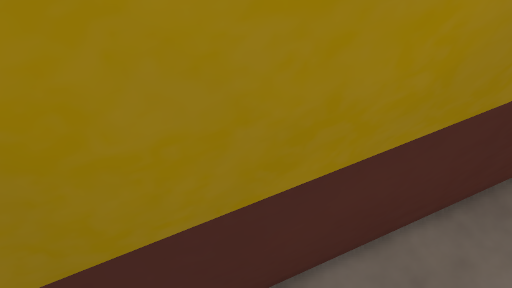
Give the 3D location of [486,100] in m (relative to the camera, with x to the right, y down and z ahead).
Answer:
(0.260, -0.049, 0.451)

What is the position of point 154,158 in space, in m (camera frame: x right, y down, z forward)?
(-0.071, 0.010, 0.279)

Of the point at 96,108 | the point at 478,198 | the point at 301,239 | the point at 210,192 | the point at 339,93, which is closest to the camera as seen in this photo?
the point at 96,108

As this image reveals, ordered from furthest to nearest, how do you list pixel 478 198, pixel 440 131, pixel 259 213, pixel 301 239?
pixel 478 198, pixel 301 239, pixel 440 131, pixel 259 213

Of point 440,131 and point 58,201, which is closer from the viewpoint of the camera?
point 58,201

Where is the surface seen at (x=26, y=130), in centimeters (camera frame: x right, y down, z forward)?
(-12.2, -0.7, 21.3)

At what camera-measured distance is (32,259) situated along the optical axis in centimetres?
31.7

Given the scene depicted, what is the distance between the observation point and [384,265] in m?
1.08

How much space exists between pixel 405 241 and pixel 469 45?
886mm

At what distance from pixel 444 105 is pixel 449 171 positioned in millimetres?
535

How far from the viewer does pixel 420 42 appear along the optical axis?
11.93 inches

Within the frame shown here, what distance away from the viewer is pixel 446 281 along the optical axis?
41.49 inches

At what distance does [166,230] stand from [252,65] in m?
0.20

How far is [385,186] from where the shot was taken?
77.9 centimetres

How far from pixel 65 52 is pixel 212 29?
73 millimetres

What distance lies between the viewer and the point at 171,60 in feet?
0.71

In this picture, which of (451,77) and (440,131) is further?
(440,131)

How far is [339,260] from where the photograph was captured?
42.62 inches

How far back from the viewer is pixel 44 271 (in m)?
0.34

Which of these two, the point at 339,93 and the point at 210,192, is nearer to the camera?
the point at 339,93

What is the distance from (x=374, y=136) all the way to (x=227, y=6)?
24.7 cm

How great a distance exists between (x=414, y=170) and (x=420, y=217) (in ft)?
1.39

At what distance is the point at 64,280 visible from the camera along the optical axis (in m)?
0.53
